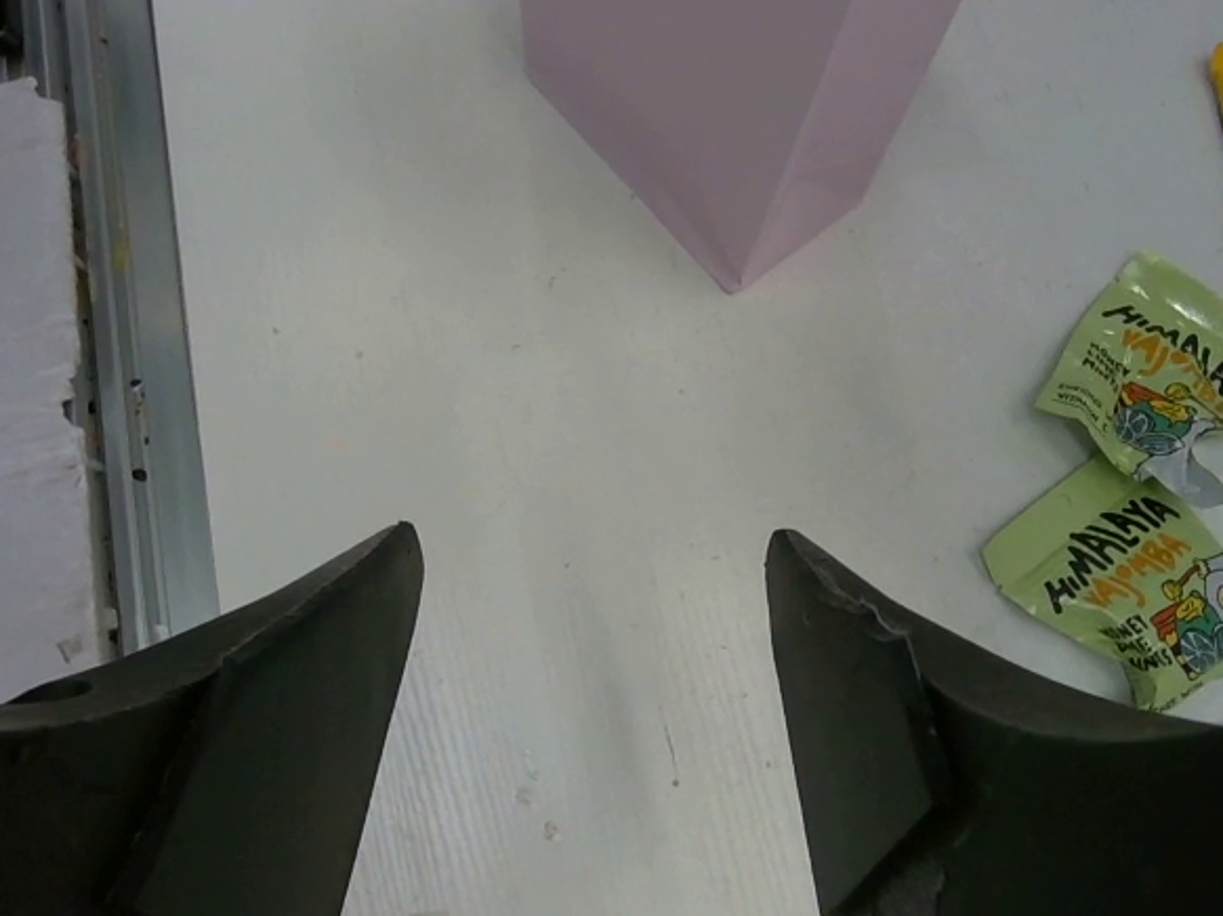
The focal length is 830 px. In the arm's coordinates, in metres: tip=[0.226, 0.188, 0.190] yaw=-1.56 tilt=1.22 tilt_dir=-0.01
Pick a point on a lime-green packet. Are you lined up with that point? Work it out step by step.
Lime-green packet: pixel (1165, 366)
Spot straight below the gripper: (584, 648)
Offset right in the image ≈ 0.240 m
Offset up in the image ≈ 0.114 m
Image right, in the arm's axes = (cos(yaw), sin(yaw)) = (cos(-1.56), sin(-1.56)) = (0.011, -1.000)
Image up, in the arm's axes = (-sin(yaw), cos(yaw)) = (1.000, 0.011)
Move = offset right * image right + offset up * image up = 0.240 * (0.011, -1.000) + 0.114 * (1.000, 0.011) = (0.117, -0.239) m
New position = tip + move = (0.226, 0.188) + (0.117, -0.239) = (0.343, -0.051) m
Distance to move = sqrt(0.117^2 + (-0.239)^2) = 0.266 m
Lined up (within 0.02 m)? 0.266 >= 0.02, so no
